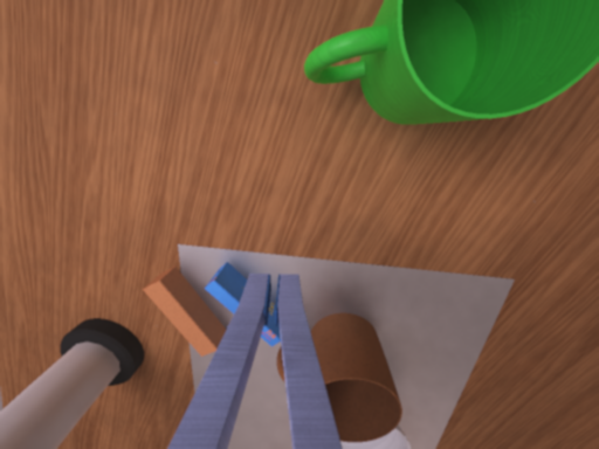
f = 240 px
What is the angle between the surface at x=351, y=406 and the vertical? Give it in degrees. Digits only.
2

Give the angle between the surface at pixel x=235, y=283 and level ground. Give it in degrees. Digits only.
90

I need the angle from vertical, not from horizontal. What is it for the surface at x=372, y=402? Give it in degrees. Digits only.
1

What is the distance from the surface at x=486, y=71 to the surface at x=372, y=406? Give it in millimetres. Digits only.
291

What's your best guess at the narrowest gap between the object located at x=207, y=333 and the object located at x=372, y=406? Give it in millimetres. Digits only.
67

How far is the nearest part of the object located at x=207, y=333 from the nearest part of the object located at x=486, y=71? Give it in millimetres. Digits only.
212

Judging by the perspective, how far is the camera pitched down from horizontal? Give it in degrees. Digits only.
69

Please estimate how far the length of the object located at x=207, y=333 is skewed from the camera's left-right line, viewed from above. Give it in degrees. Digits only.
61

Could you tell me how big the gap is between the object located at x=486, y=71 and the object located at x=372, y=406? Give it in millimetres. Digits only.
185

